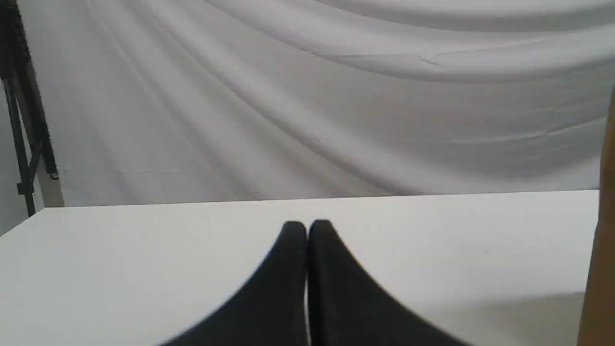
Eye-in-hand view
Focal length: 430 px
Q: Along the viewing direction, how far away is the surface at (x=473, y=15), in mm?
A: 1016 millimeters.
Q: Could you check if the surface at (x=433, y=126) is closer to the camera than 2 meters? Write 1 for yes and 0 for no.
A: 1
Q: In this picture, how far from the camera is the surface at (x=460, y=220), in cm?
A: 60.8 centimeters.
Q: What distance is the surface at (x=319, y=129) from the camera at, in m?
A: 1.143 meters.
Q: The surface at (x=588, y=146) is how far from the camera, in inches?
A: 43.6 inches.
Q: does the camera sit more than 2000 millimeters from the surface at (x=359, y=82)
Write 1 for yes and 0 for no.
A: 0
